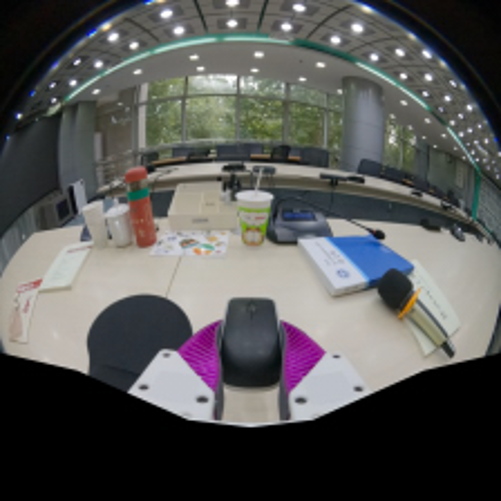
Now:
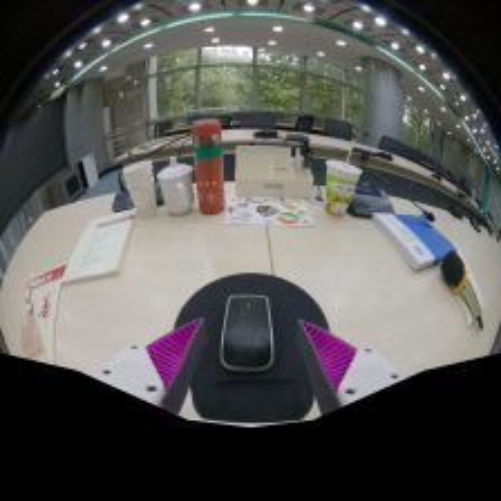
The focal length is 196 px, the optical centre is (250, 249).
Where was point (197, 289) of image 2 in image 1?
[109, 304]
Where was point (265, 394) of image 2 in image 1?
[124, 380]
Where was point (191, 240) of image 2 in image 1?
[121, 267]
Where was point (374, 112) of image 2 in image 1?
[354, 136]
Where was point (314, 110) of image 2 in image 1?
[299, 139]
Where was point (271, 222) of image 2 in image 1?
[186, 253]
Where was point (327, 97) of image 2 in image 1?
[313, 125]
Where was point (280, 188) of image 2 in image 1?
[206, 222]
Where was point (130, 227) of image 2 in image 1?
[87, 254]
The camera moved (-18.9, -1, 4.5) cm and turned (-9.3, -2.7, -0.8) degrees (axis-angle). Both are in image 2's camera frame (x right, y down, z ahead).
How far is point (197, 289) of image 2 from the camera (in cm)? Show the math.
Same point in image 1: (109, 304)
Lens distortion: too large to triangulate
Depth by eye ≈ 29.7 cm
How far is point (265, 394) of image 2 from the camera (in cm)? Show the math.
Same point in image 1: (124, 380)
Lens distortion: too large to triangulate
Depth by eye ≈ 17.2 cm
